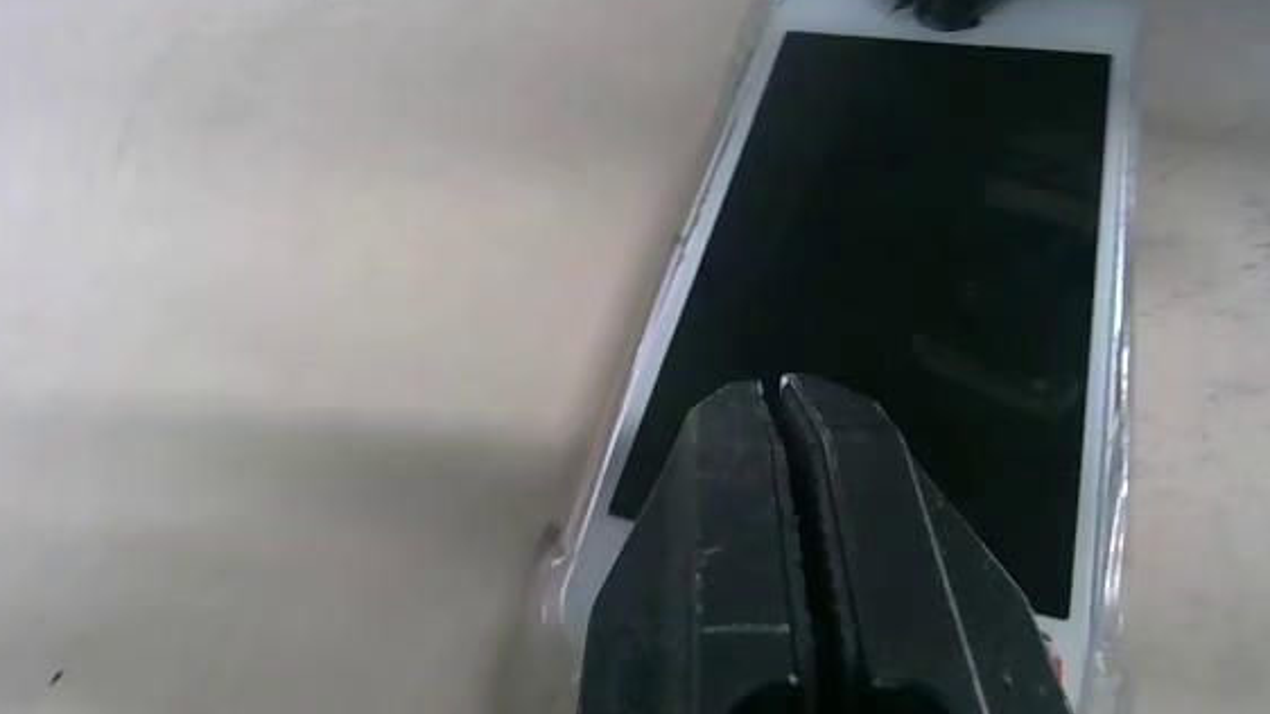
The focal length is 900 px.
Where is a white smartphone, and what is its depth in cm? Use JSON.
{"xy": [905, 233], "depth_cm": 13.0}
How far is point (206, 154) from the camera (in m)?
0.145
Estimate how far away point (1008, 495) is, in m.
0.110
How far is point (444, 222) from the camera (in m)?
0.137
